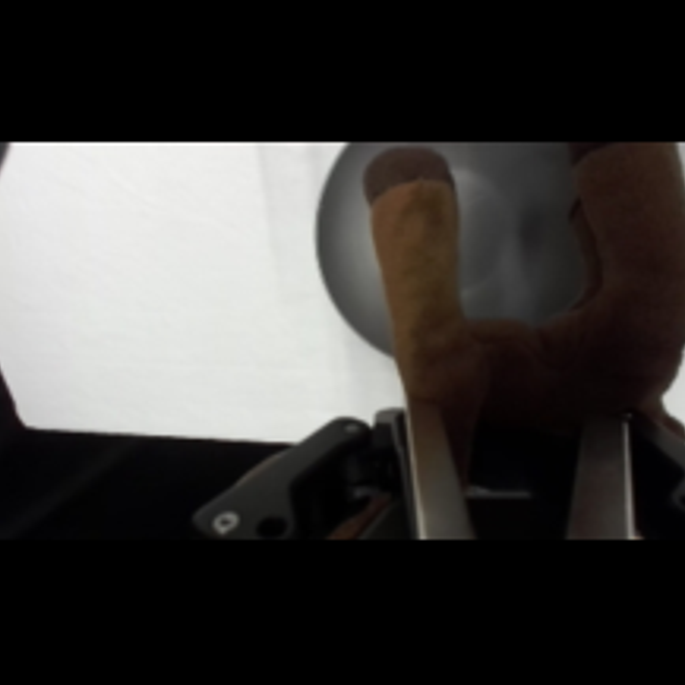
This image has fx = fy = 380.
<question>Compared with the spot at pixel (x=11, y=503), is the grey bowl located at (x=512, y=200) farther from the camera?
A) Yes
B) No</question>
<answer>B</answer>
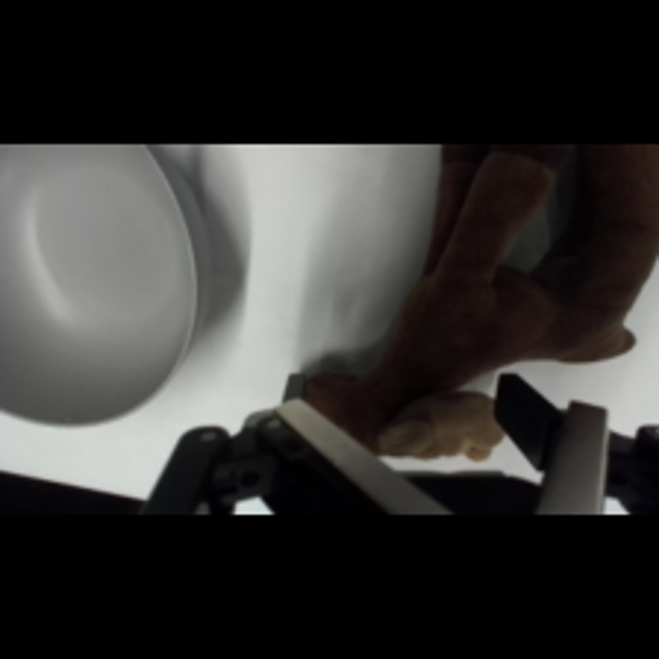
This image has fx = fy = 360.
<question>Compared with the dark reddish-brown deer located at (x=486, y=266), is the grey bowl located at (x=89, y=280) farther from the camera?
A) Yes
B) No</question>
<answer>A</answer>
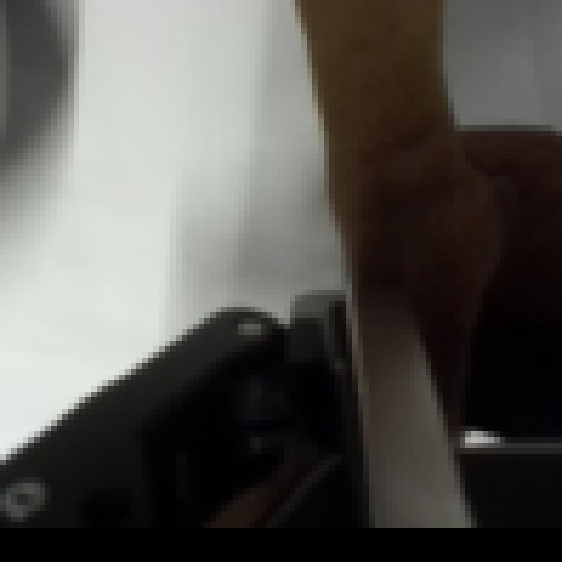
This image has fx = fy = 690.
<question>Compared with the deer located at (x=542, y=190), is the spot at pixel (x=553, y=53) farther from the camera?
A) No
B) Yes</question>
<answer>B</answer>
